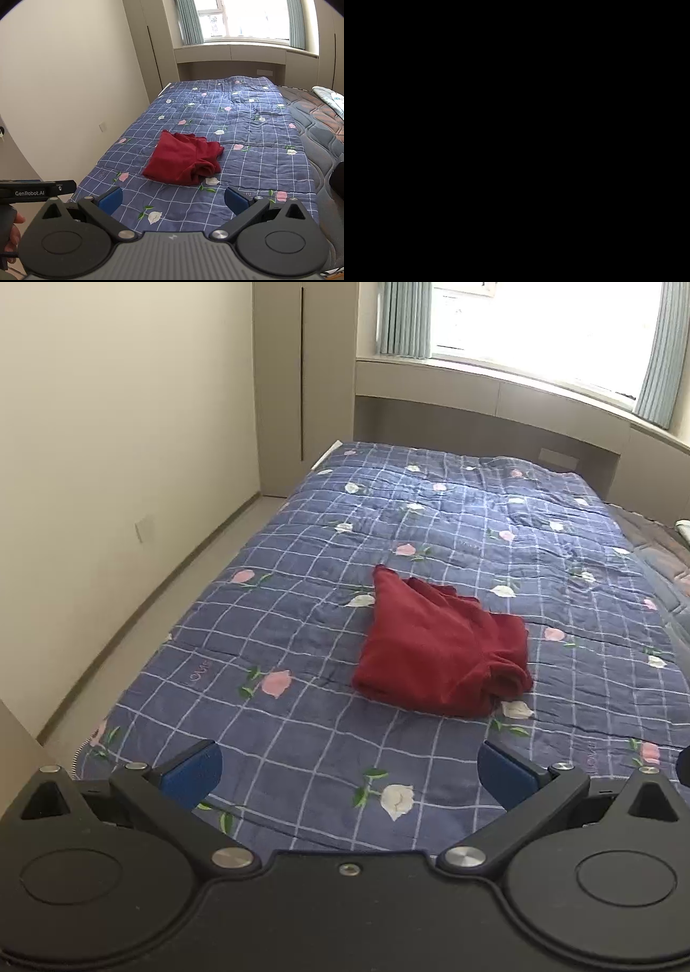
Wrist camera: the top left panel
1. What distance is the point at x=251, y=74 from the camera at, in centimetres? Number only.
189.9
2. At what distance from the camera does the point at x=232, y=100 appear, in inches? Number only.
37.8
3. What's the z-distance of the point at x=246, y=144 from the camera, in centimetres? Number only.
61.8
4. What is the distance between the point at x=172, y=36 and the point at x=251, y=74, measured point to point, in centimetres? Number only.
120.0
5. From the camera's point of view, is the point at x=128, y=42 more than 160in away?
no
